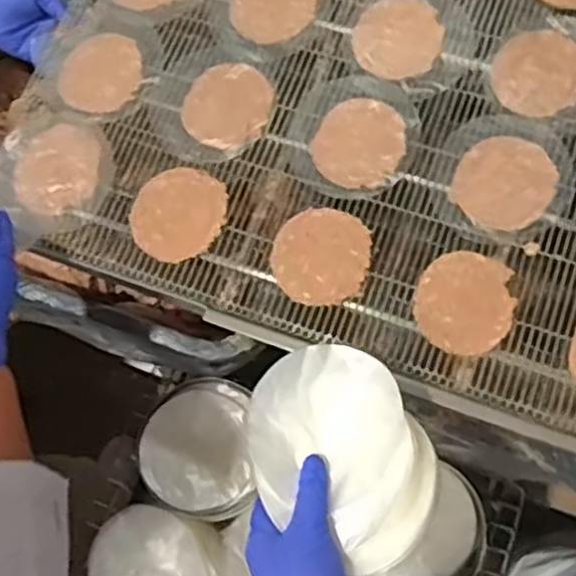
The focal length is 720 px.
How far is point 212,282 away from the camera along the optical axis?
2.164 feet

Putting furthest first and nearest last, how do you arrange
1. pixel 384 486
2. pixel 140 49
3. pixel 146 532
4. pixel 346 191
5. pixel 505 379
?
pixel 146 532 > pixel 140 49 > pixel 346 191 > pixel 505 379 > pixel 384 486

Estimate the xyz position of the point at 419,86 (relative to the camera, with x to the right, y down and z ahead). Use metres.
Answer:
(0.124, -0.190, 0.667)

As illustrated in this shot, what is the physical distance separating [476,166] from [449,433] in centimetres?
27.9

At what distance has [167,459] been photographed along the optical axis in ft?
2.588

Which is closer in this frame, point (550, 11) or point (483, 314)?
point (483, 314)

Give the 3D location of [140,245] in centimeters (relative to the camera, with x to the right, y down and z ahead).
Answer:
(-13.3, -3.9, 66.8)

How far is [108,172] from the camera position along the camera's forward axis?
69.4 cm

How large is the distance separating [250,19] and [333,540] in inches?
19.50

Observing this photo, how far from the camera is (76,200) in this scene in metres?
0.693

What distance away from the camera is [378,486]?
51.3cm

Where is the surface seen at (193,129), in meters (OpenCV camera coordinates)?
(-0.089, -0.150, 0.690)

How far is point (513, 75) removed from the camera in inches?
25.58

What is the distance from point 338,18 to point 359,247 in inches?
9.66

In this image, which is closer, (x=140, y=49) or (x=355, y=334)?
(x=355, y=334)

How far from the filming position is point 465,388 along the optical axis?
23.47 inches

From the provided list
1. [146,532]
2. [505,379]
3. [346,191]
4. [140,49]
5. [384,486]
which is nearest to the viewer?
[384,486]

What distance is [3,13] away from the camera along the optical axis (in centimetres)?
80.5

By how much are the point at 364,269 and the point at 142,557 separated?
0.430 meters

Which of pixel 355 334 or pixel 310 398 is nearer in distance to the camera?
pixel 310 398

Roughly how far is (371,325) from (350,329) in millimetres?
18

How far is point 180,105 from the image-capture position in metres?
0.700

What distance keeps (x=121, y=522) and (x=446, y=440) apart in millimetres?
372
